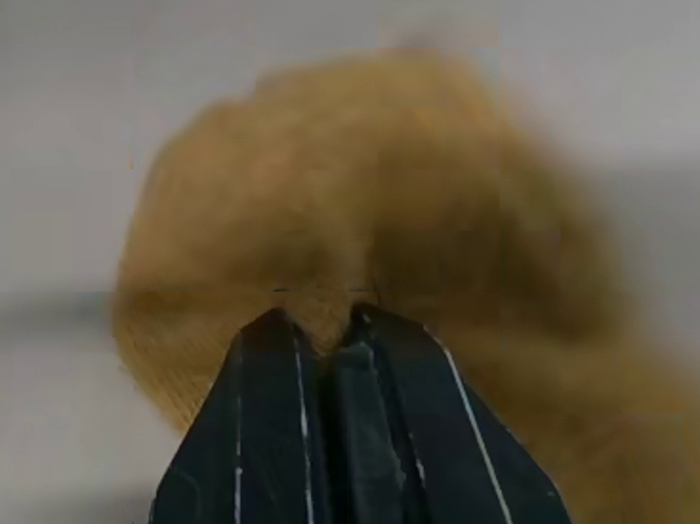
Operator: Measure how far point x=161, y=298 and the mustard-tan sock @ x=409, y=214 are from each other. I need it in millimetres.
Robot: 36
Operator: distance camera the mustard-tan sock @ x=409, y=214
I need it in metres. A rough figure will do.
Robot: 0.11
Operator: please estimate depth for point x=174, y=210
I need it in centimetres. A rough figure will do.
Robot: 11
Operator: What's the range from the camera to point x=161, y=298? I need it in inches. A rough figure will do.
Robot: 4
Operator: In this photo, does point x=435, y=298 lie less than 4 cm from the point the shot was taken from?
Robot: Nope.
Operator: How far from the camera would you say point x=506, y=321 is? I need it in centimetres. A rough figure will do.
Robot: 10
